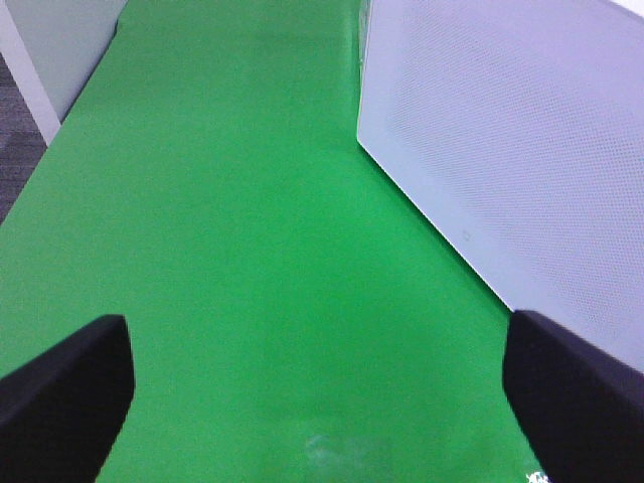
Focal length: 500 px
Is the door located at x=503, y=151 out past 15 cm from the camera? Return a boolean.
true

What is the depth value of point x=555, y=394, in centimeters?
Somewhere near 9.9 cm.

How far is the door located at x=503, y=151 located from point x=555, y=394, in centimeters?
Best guess: 27.7 cm.

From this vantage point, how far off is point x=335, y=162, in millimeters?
Roughly 537 mm from the viewpoint.

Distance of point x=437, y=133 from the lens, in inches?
Roughly 16.3 in.

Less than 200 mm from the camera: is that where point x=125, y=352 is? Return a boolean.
true

